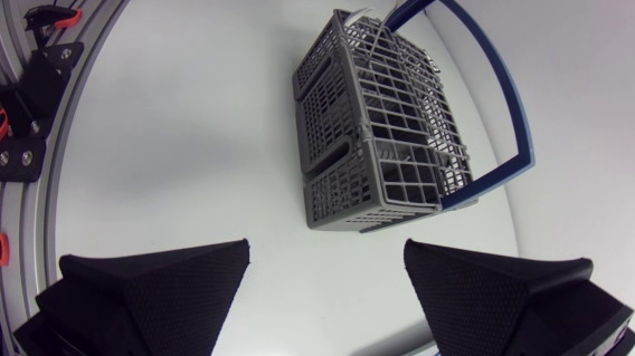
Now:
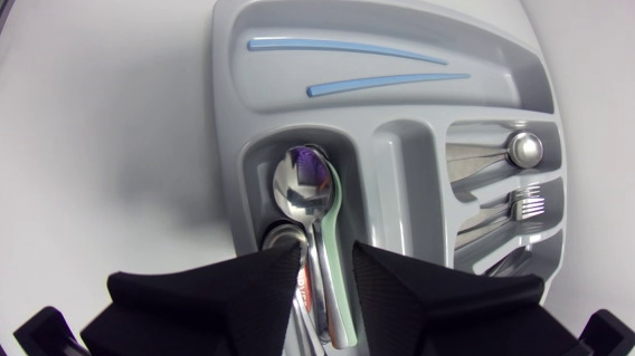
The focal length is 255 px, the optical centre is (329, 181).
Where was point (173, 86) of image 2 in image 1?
out of view
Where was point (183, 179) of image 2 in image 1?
out of view
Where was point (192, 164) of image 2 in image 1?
out of view
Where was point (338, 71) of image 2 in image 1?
out of view
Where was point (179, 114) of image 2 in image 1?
out of view
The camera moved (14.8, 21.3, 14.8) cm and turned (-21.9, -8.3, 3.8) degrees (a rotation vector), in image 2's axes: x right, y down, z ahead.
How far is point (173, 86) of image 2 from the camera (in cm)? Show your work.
Same point in image 1: out of view, so can't triangulate
Depth by eye: about 12.8 cm
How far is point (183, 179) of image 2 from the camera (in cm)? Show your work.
Same point in image 1: out of view, so can't triangulate
Depth by eye: about 13.1 cm
